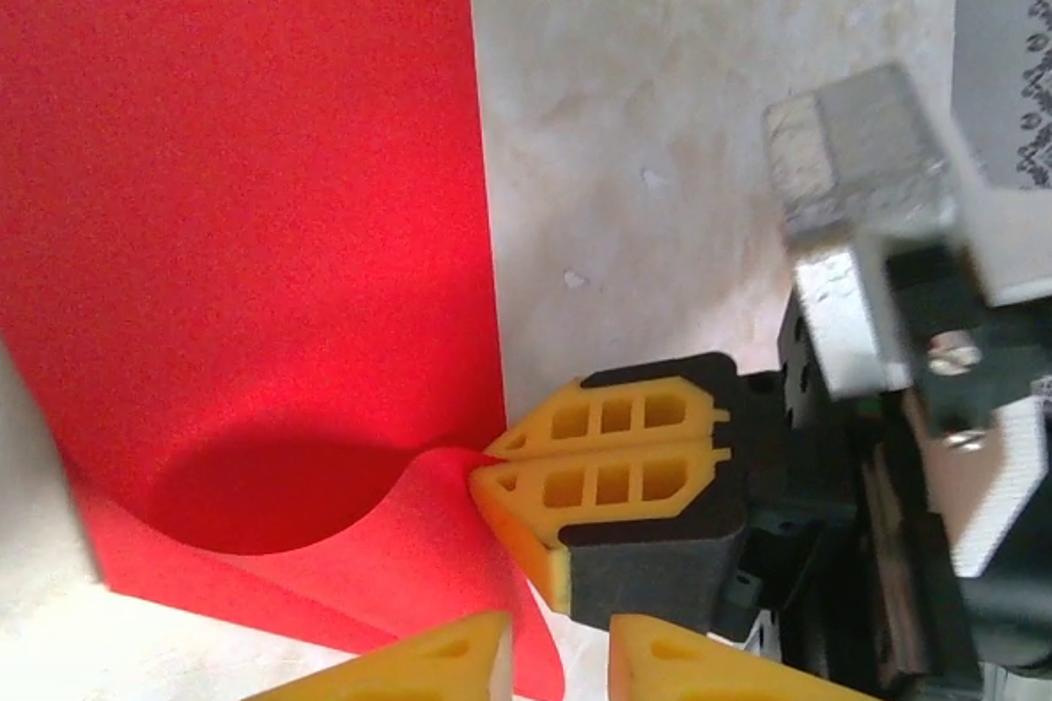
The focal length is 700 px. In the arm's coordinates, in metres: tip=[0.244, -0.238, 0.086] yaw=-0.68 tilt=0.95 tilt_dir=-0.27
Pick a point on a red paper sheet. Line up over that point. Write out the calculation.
Red paper sheet: pixel (250, 298)
Where the gripper would land: (305, 548)
Offset right in the image: about -0.003 m
Offset up in the image: about 0.047 m
Image right, in the arm's axes = (cos(yaw), sin(yaw)) = (cos(-0.68), sin(-0.68)) = (0.778, -0.629)
Image up, in the arm's axes = (-sin(yaw), cos(yaw)) = (0.629, 0.778)
Move = offset right * image right + offset up * image up = -0.003 * (0.778, -0.629) + 0.047 * (0.629, 0.778) = (0.027, 0.038) m
New position = tip + move = (0.244, -0.238) + (0.027, 0.038) = (0.271, -0.200) m
Distance to move = sqrt(0.027^2 + 0.038^2) = 0.047 m
Lined up already (within 0.02 m)? 0.047 >= 0.02, so no
